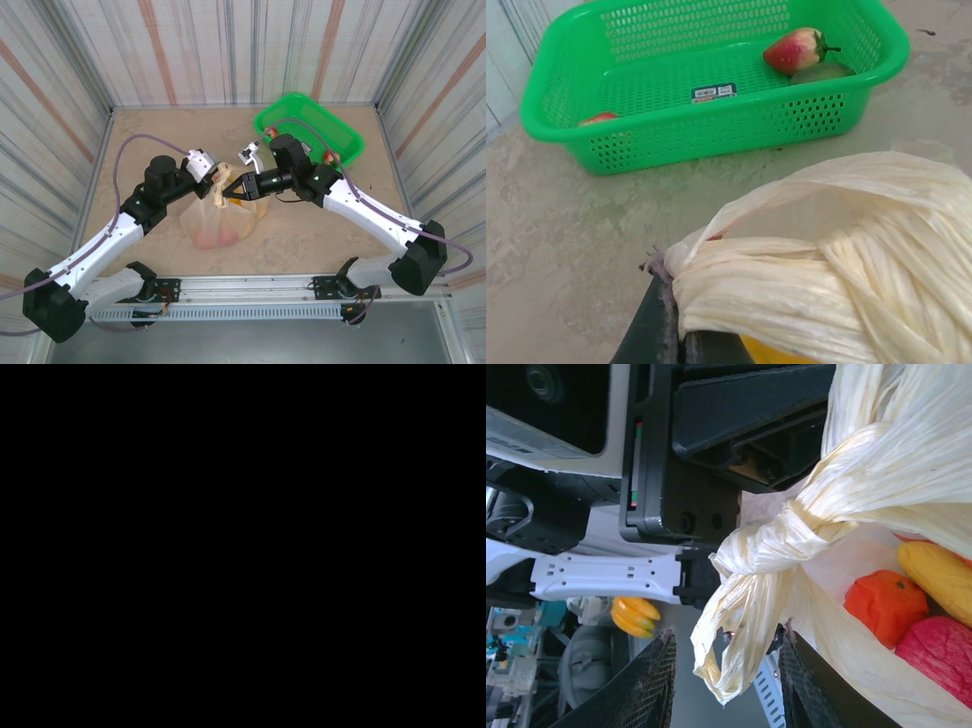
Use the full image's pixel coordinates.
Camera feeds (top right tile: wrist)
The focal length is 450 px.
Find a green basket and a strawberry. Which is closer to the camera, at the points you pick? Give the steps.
Green basket: pixel (655, 129), depth ≈ 41.7 cm
Strawberry: pixel (795, 47), depth ≈ 50.6 cm
Depths: 41.7 < 50.6
Closer to the camera: green basket
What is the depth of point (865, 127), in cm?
46.5
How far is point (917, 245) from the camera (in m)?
0.08
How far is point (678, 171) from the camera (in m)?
0.47
